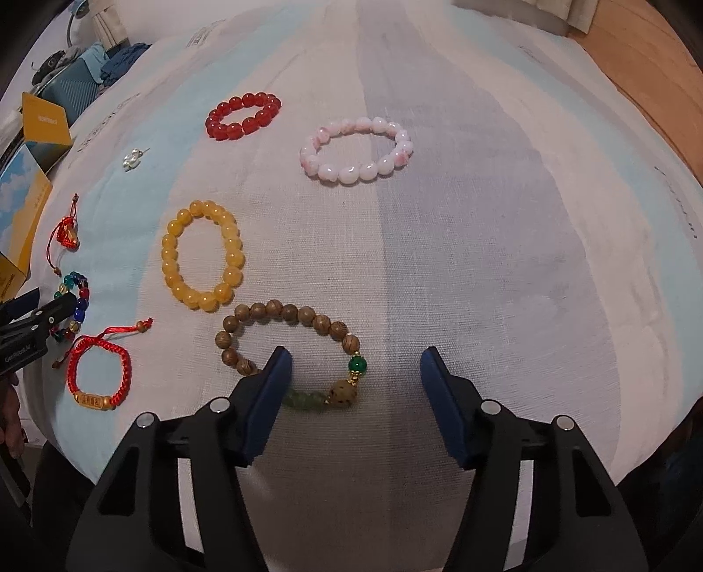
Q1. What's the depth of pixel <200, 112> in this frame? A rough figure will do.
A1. It's about 0.21 meters away.

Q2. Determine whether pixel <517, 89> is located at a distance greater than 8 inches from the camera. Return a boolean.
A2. True

